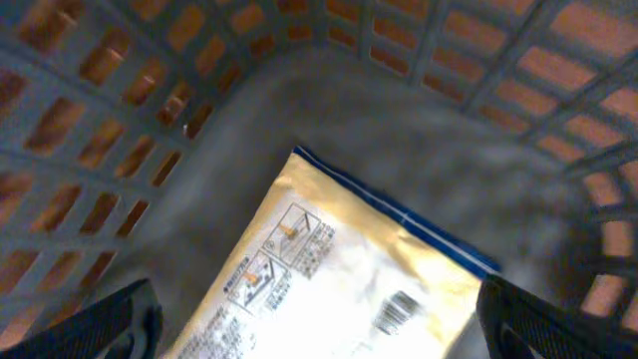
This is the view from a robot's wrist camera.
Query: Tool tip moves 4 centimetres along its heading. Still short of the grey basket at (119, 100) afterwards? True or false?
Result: true
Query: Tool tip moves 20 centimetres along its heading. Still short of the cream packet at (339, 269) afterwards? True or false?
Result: false
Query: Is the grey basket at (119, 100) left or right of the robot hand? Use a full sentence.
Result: In this image, the grey basket at (119, 100) sits on the gripper's left.
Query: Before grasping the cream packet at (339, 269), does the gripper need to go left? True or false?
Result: false
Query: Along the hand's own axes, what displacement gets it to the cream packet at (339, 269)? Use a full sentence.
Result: The TCP reaches the cream packet at (339, 269) after a tool-frame translation of 1.2 centimetres right, 5.5 centimetres down and 7.3 centimetres forward.
